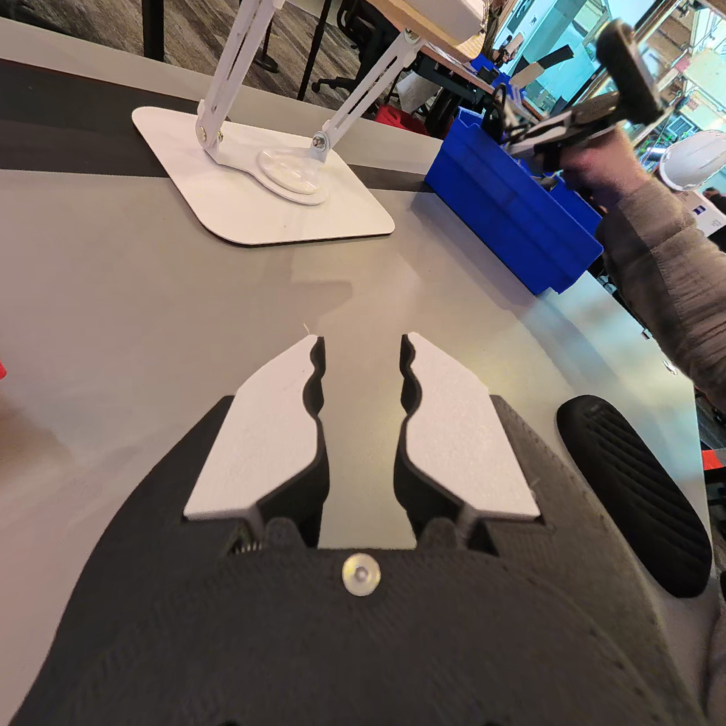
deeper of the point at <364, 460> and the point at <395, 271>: The point at <395, 271>.
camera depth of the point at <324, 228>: 29.5 centimetres.
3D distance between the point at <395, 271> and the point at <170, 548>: 30.7 centimetres.
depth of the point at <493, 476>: 6.8 centimetres.
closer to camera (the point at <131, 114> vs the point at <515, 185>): The point at <131, 114>.
